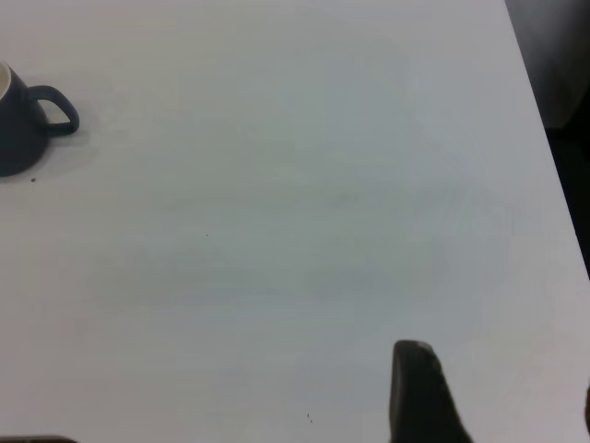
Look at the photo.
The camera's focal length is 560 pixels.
(1) Which of the point at x=283, y=102 and the point at x=502, y=366 is at the front, depth-wise?
Solution: The point at x=502, y=366, it seems.
(2) Say how far the point at x=218, y=399 is from the point at x=283, y=102. A rough figure will do.
Solution: About 0.32 m, straight-line.
(3) Find out if the point at x=253, y=163 is farther than 1 m from the camera
Return a boolean.
Solution: False
(4) Where along the depth axis is the point at x=218, y=399, counting from the camera? A rough figure will do.
Solution: It's roughly 0.46 m from the lens.
(5) How far would I have to move to get from the point at x=158, y=317 to the point at x=360, y=244 in a straight line? A rough figure will do.
Solution: Just about 0.20 m.
(6) Tell me how far into the scene the point at x=360, y=244 sits, measured from the camera. A rough figure will do.
Solution: Roughly 0.52 m.
(7) Report the point-to-point distance between the point at x=96, y=253 and the point at x=253, y=163. A rough figure will do.
Solution: About 0.17 m apart.
